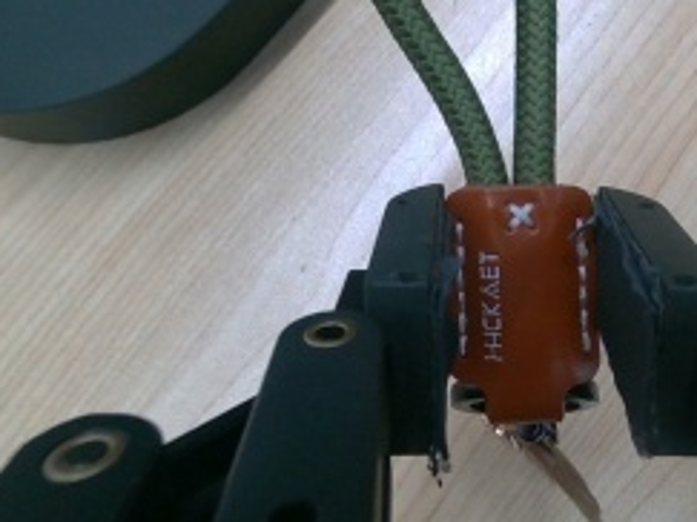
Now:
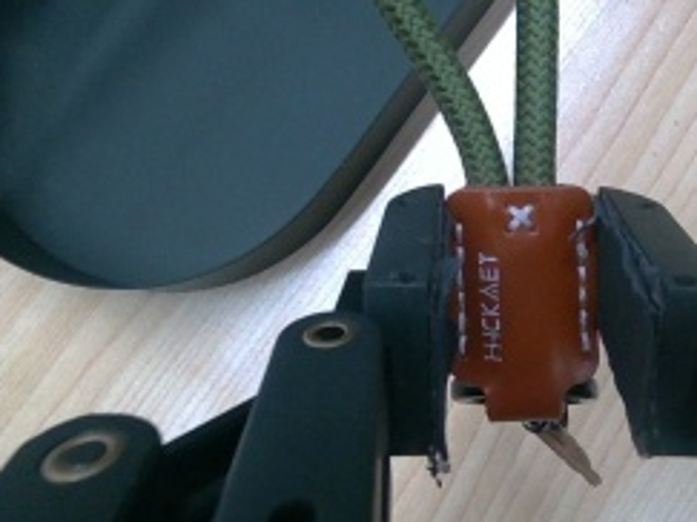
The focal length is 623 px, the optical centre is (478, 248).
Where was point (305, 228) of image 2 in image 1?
[201, 71]
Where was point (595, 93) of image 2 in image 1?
out of view
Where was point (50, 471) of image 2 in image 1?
on the gripper
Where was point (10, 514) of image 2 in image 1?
on the gripper
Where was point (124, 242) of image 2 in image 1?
[7, 88]
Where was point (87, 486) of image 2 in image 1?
on the gripper
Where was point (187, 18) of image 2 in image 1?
out of view
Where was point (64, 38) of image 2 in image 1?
out of view
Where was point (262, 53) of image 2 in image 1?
out of view
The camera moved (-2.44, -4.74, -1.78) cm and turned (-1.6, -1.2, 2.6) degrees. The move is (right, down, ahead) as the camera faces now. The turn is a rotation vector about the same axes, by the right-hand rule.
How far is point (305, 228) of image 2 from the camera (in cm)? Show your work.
In image 1: (201, 71)
Lens distortion: small
With the camera's turn undone = (201, 71) rotated by (1.6, 1.2, -2.6) degrees = (206, 66)
Parallax in y = 66 − 228 = -162 px
Pixels from centre = 66 − 248 = -182 px
Depth = (focal length × move down − pixels from centre × move ahead) ÷ parallax = (623 × (-4.74) − (-182) × (-1.78)) ÷ (-162) = (-2953.02 − 323.96) ÷ (-162) = -3276.98 ÷ (-162) = 20.2 cm
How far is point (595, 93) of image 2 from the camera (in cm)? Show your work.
In image 1: out of view, so can't triangulate
Depth ≈ 21.9 cm
